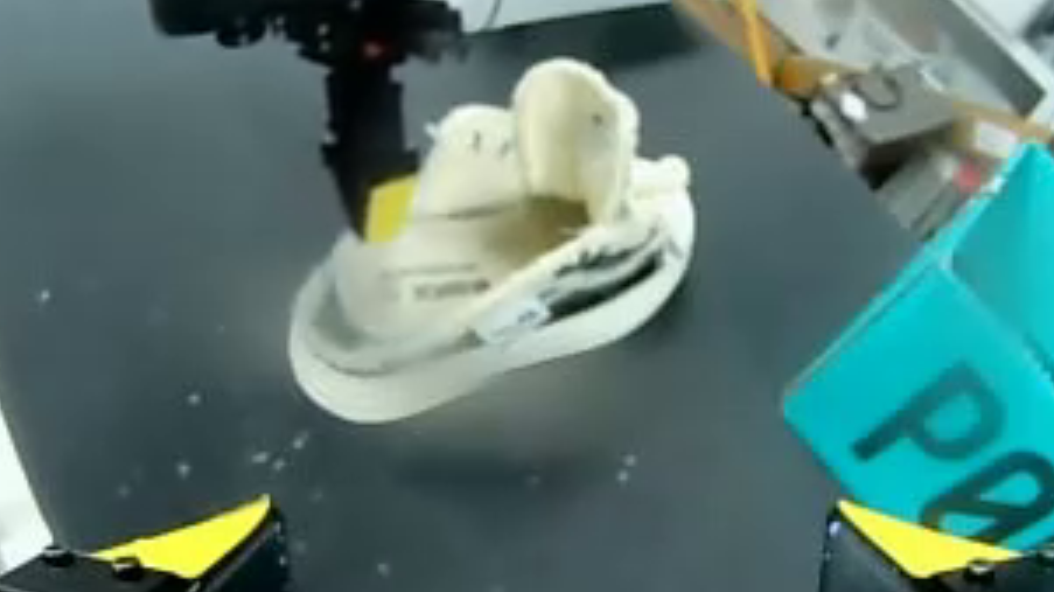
[request] If the robot turns its camera a little to the right, does the teal box at 1024,373 move toward the middle of the view?
[reply] yes
[request] Is the horizontal gap from the teal box at 1024,373 to the left edge bigger than half the image width?
[reply] yes
